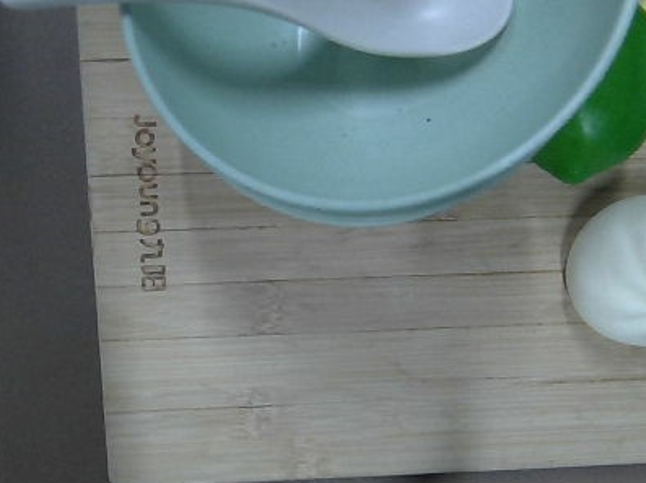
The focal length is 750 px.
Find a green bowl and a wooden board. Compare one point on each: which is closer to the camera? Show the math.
Green bowl: pixel (337, 135), depth ≈ 24.3 cm
Wooden board: pixel (296, 348), depth ≈ 31.3 cm
Depths: 24.3 < 31.3
Answer: green bowl
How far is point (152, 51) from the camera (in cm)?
20.9
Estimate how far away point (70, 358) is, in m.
0.321
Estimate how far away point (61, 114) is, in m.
0.309
